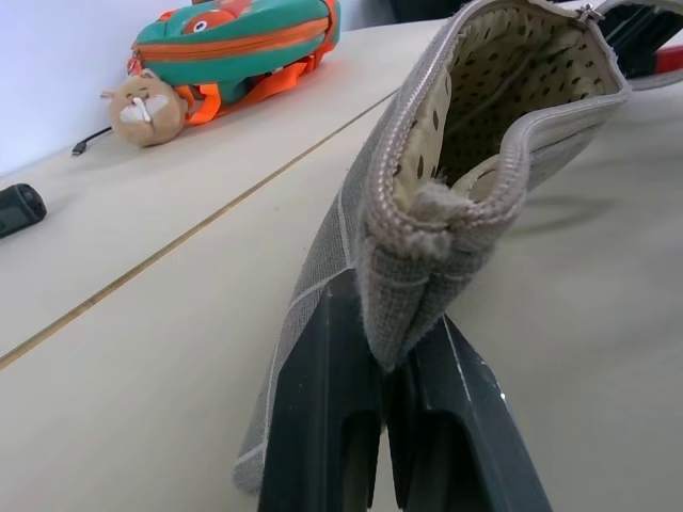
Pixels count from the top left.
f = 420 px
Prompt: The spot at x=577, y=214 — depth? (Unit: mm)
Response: 185 mm

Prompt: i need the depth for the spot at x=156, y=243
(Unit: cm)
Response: 27 cm

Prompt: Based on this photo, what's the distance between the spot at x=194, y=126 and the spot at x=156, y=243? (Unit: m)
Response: 0.25 m

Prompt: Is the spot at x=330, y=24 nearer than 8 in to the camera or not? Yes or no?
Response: no

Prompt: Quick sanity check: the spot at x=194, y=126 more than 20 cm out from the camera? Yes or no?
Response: yes

